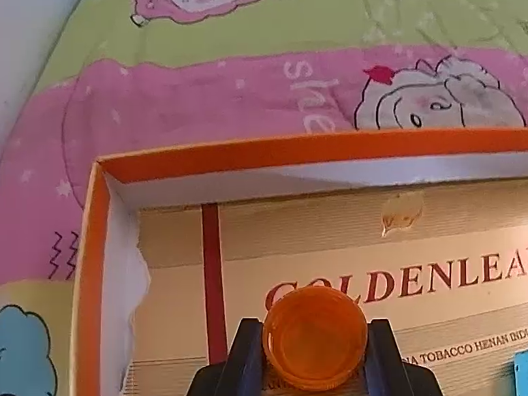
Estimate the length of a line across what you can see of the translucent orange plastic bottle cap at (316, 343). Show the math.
Real span ≈ 3.2 cm
Opposite edges: (300, 288), (331, 389)
Apparent span = √((331 − 300)² + (389 − 288)²) = 106 px
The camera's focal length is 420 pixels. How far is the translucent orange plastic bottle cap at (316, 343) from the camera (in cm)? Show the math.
Depth = focal length × real span ÷ apparent span = 420 × 3.2 ÷ 106 = 12.7 cm
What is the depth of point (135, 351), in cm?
12.5
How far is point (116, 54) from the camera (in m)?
0.215
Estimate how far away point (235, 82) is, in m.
0.204
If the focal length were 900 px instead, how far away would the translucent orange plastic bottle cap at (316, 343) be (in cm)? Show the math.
Depth = focal length × real span ÷ apparent span = 900 × 3.2 ÷ 106 = 27.2 cm
